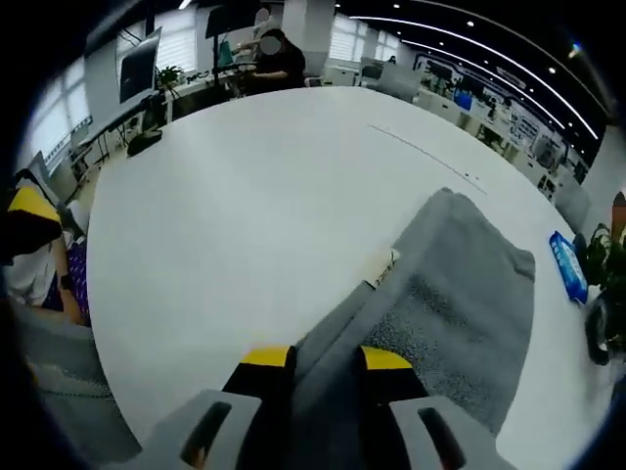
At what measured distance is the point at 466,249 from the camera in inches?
6.68

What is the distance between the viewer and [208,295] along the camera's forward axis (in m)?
0.14

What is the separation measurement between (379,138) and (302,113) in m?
0.20

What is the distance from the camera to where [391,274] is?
0.483 feet

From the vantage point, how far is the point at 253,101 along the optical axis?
1.548ft

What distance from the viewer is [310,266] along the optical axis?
0.537 feet

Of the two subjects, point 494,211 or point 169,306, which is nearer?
point 169,306

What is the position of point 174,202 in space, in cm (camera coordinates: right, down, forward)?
(-17.7, -6.0, 19.4)

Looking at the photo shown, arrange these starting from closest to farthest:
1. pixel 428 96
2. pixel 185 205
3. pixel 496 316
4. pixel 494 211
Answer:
pixel 496 316 → pixel 185 205 → pixel 494 211 → pixel 428 96

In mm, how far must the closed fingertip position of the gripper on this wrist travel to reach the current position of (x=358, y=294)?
32

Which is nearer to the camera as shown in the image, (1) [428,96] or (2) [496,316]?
(2) [496,316]

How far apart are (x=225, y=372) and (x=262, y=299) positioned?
0.198ft

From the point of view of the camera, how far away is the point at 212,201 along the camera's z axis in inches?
7.80

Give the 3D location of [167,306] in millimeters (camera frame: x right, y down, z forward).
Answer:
(-124, 43, 126)

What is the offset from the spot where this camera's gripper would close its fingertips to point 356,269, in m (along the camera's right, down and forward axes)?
(0.016, -0.041, 0.039)

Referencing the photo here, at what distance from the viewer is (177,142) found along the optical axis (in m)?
0.30

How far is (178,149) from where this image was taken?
0.28 m

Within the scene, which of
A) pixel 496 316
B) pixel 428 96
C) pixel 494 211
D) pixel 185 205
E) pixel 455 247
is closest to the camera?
pixel 496 316

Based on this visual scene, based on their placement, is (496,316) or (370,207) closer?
(496,316)

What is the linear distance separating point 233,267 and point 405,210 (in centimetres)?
18.9

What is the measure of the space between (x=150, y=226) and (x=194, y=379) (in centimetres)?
17.1

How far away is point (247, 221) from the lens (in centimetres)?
18.5

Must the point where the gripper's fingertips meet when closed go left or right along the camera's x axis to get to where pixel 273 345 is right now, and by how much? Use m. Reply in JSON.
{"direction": "left", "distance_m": 0.044}

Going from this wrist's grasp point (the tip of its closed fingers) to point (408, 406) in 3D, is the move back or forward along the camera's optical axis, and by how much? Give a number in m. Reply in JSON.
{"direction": "back", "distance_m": 0.073}

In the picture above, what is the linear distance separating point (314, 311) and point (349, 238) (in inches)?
2.99

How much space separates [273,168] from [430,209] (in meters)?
0.19

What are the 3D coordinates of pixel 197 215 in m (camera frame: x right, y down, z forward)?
(-0.131, -0.038, 0.184)
